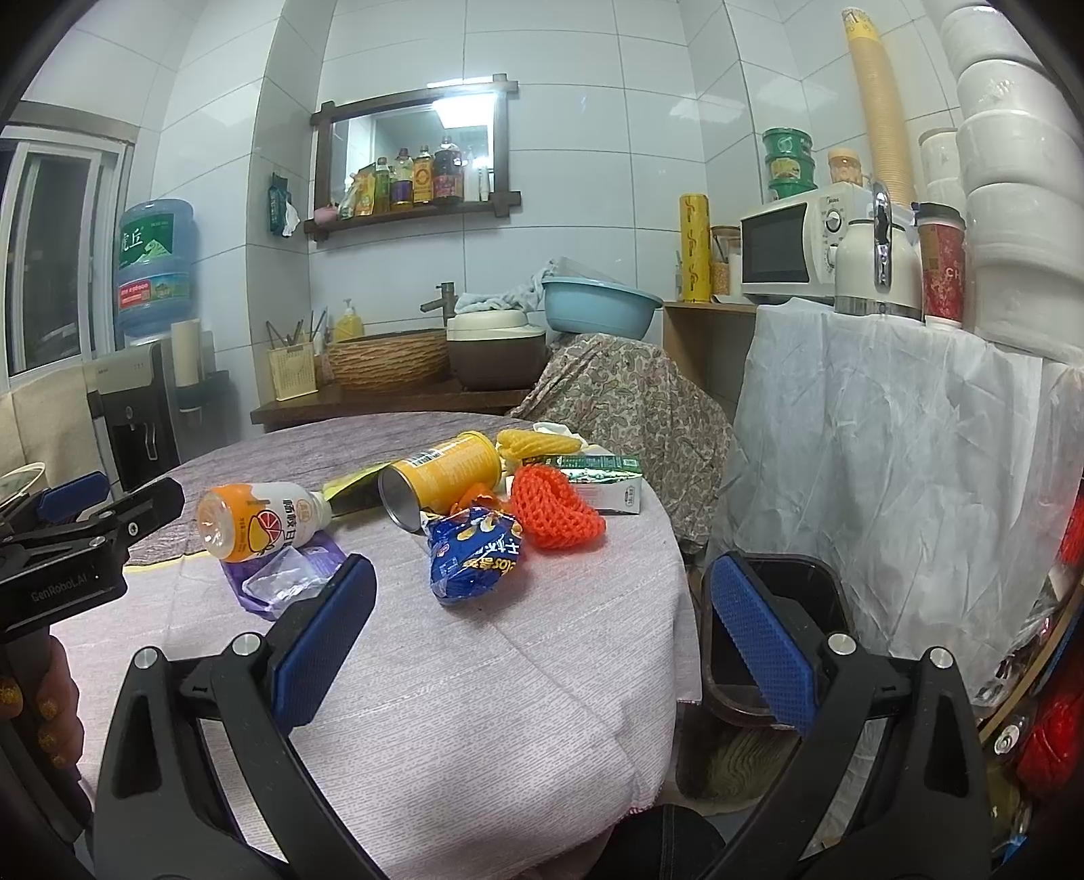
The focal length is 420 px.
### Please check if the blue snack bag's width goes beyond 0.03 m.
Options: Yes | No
Yes

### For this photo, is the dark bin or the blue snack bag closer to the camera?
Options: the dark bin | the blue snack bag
the blue snack bag

